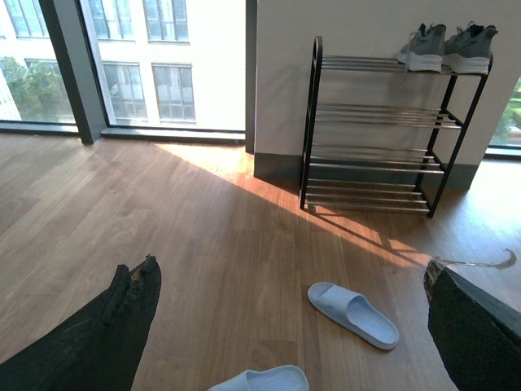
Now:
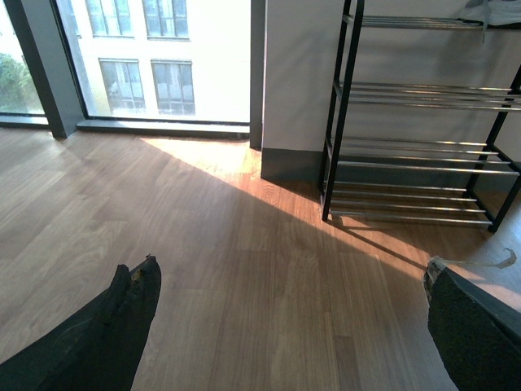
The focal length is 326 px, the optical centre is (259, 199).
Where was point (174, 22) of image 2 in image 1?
[174, 26]
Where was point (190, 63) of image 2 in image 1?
[189, 66]
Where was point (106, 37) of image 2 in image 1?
[107, 40]
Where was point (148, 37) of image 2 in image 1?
[149, 41]
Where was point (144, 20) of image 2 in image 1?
[145, 24]
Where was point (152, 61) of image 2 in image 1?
[153, 64]
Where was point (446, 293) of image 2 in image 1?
on the gripper
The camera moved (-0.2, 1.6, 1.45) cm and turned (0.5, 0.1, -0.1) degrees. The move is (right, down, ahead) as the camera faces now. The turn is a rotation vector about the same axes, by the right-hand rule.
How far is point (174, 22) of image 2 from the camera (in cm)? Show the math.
Same point in image 1: (174, 26)
Lens distortion: small
Corrected for the turn = (174, 26) rotated by (-0.5, -0.1, 0.1) degrees = (174, 29)
Parallax in y = 29 − 22 = 7 px, too small to triangulate
Depth ≈ 133.3 cm
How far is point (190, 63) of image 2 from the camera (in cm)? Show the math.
Same point in image 1: (189, 66)
Lens distortion: small
Corrected for the turn = (189, 66) rotated by (-0.5, -0.1, 0.1) degrees = (189, 69)
Parallax in y = 69 − 63 = 6 px, too small to triangulate
Depth ≈ 141.4 cm
